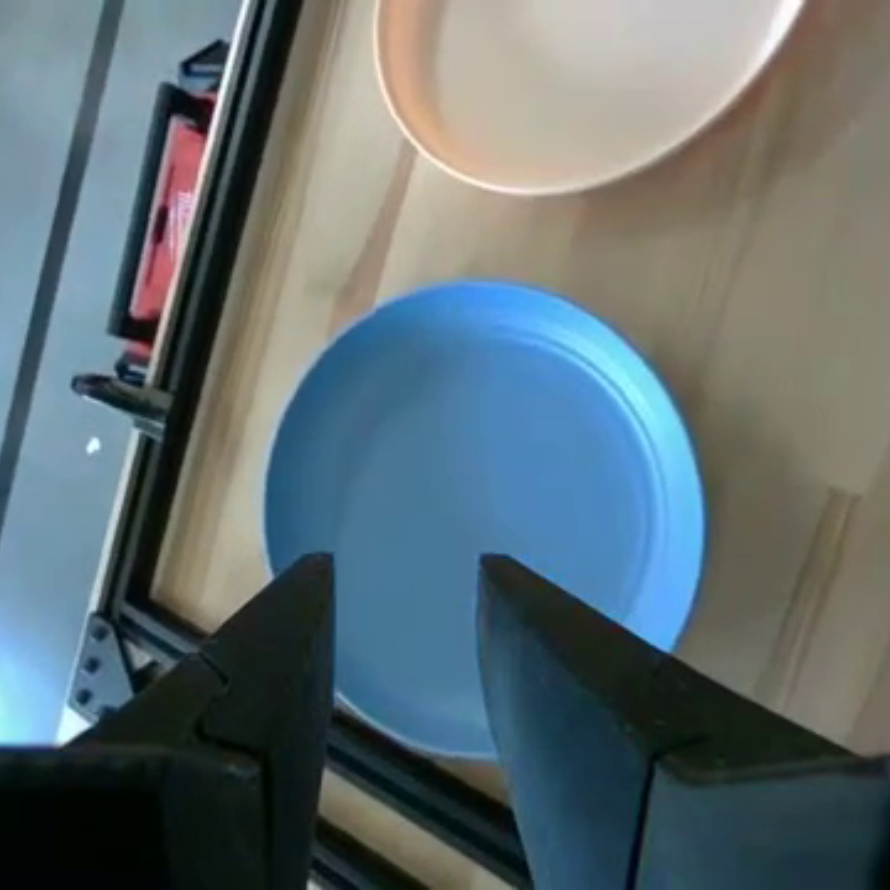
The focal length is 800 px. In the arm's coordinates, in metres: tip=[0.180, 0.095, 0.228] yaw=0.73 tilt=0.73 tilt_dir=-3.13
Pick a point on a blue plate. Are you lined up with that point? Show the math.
Blue plate: pixel (480, 436)
Where the gripper would land if lowered vertically: (703, 557)
Offset right in the image ≈ -0.093 m
Offset up in the image ≈ 0.052 m
Image right, in the arm's axes = (cos(yaw), sin(yaw)) = (cos(0.73), sin(0.73)) = (0.745, 0.667)
Image up, in the arm's axes = (-sin(yaw), cos(yaw)) = (-0.667, 0.745)
Move = offset right * image right + offset up * image up = -0.093 * (0.745, 0.667) + 0.052 * (-0.667, 0.745) = (-0.104, -0.023) m
Goal = tip + move = (0.180, 0.095) + (-0.104, -0.023) = (0.076, 0.072) m
Distance to move = sqrt((-0.104)^2 + (-0.023)^2) = 0.107 m
Lined up (within 0.02 m)? 0.107 >= 0.02, so no
